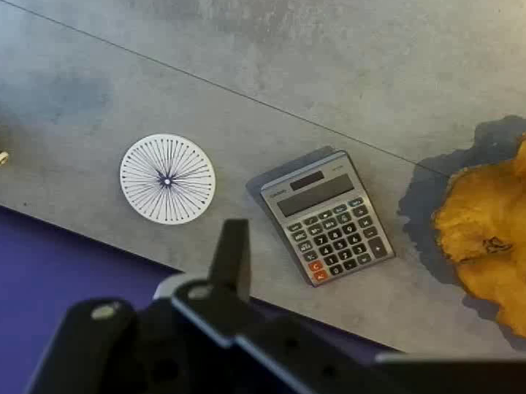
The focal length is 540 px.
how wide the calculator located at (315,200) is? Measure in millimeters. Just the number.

101

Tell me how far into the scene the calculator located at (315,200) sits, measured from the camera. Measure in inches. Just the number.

22.8

